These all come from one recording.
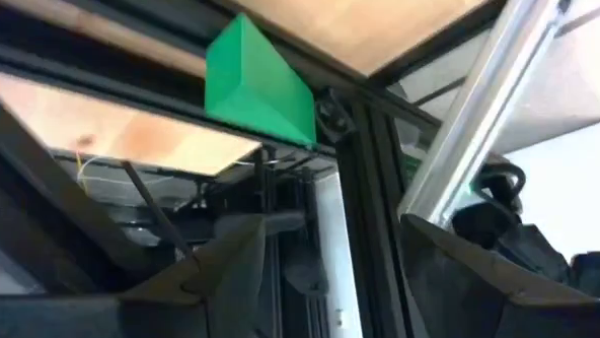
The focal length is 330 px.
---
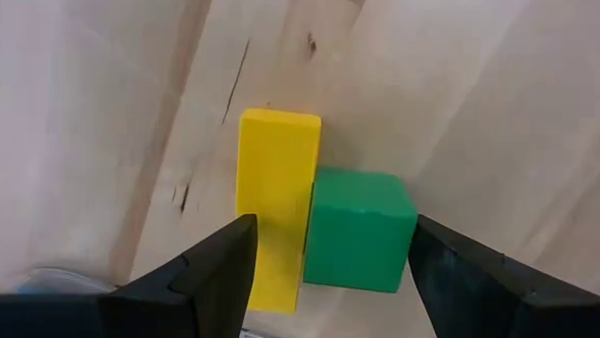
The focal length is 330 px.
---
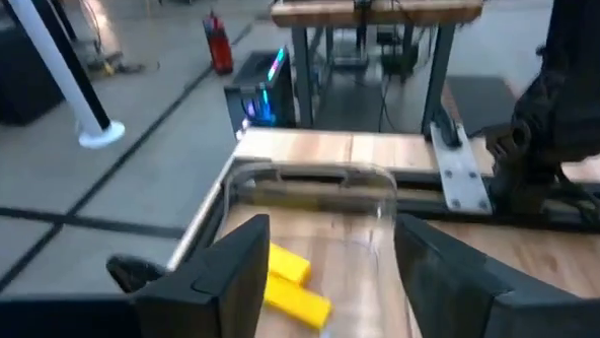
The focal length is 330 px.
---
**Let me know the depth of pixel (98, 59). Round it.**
330 centimeters.

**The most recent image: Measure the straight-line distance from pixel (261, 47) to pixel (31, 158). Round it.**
212 centimeters.

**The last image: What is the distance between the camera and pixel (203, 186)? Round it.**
181 centimeters.

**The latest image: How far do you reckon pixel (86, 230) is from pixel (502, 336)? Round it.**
193 centimeters.

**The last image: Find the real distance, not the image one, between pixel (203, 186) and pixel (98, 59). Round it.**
241 centimeters.

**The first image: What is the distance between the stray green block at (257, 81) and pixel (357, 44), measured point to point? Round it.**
8 centimeters.

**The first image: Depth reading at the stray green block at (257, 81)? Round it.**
13 centimeters.

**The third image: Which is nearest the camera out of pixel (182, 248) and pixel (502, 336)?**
Pixel (502, 336).

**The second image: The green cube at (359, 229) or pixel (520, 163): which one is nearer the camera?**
The green cube at (359, 229).

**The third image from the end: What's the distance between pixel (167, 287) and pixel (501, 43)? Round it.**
17 centimeters.

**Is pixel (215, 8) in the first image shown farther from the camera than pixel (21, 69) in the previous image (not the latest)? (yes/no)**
Yes.

